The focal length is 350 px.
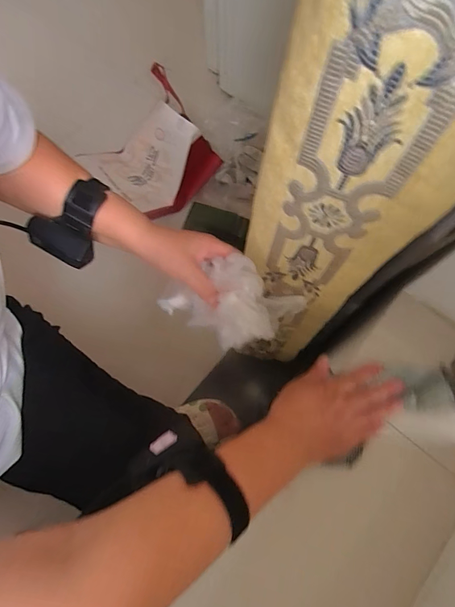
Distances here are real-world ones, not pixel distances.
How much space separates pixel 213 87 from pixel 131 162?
0.37m

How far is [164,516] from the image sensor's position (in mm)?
250

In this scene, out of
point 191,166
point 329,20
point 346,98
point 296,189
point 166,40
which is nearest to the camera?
point 329,20

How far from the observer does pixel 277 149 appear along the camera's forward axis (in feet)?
0.97

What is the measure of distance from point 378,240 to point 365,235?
14 millimetres

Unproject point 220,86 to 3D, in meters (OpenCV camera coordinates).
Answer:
(-0.020, -0.660, 1.078)

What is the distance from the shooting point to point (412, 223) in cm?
29.0

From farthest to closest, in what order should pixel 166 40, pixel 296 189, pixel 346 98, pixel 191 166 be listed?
pixel 166 40 > pixel 191 166 > pixel 296 189 > pixel 346 98

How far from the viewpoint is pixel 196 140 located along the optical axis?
893 mm

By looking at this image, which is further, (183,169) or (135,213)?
(183,169)

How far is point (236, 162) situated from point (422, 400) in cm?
75.8

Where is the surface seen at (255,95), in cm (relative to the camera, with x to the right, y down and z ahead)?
(8.1, -59.8, 101.6)

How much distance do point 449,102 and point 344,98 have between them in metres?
0.06

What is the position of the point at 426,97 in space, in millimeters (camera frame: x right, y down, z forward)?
(109, -113, 193)

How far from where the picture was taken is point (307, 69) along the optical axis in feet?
0.73

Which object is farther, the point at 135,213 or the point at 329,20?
the point at 135,213

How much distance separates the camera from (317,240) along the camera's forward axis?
0.35 meters

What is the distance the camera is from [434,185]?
24.6 cm

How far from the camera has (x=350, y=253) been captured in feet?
1.18

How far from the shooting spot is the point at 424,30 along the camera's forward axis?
166 mm

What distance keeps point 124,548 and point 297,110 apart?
0.31m

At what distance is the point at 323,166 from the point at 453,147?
0.272ft

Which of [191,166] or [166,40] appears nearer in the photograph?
[191,166]
